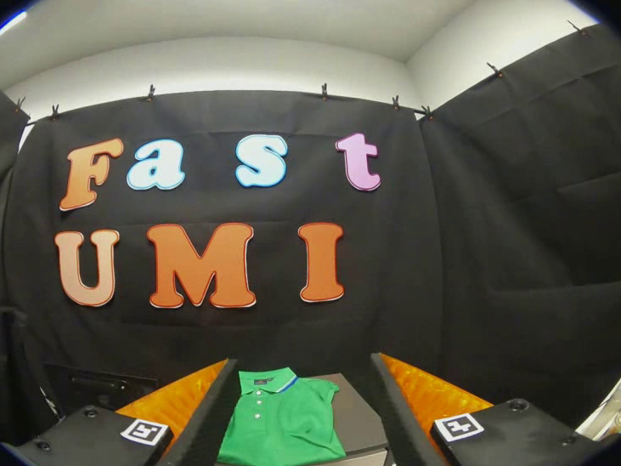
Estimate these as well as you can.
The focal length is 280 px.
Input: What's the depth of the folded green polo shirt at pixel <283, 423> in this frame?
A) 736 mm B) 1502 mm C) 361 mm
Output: C
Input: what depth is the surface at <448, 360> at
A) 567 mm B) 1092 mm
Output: B
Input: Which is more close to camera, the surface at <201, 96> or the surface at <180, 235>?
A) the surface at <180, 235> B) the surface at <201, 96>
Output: A
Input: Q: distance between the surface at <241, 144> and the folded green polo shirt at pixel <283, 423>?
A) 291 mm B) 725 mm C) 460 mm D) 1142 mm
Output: D
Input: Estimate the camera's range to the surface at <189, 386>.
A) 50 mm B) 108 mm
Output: B
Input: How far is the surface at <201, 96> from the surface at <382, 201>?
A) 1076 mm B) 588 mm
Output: A
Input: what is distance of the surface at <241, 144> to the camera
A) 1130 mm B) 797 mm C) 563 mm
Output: A
